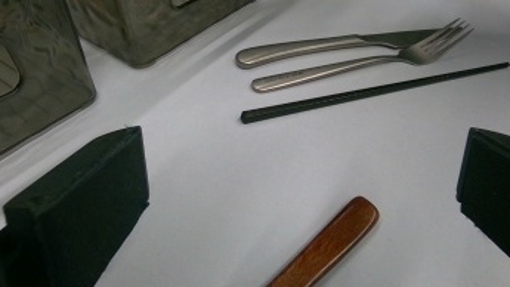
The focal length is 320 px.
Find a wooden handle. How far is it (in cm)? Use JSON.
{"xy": [348, 227], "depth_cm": 15.2}
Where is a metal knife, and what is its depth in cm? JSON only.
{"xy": [253, 56], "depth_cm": 24.0}
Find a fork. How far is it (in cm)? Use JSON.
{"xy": [429, 49], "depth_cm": 27.6}
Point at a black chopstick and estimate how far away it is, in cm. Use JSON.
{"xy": [263, 113], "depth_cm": 20.3}
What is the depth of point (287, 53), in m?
0.25
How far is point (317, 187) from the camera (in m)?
0.17
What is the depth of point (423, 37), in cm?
29.0
